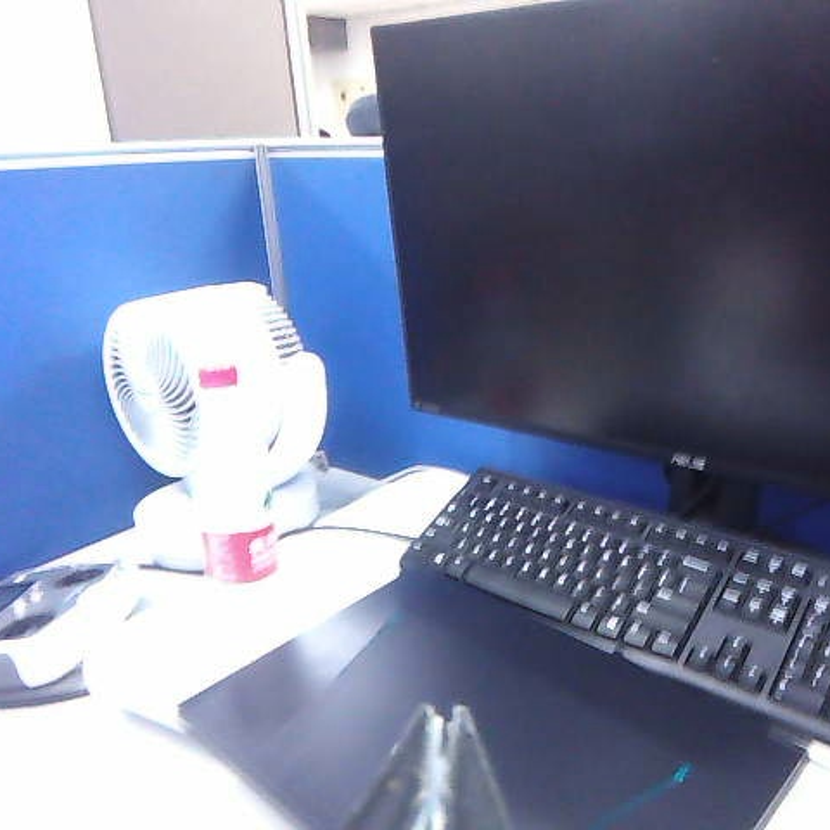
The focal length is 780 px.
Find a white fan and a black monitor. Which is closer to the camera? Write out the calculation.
White fan: at (165, 338), depth ≈ 81.9 cm
Black monitor: at (744, 234), depth ≈ 55.8 cm
Compare the depths: 55.8 < 81.9
Closer: black monitor
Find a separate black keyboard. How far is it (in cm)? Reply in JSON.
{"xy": [813, 640], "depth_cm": 58.5}
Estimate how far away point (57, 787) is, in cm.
55.1
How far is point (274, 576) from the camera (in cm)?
70.6
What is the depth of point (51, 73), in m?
1.717
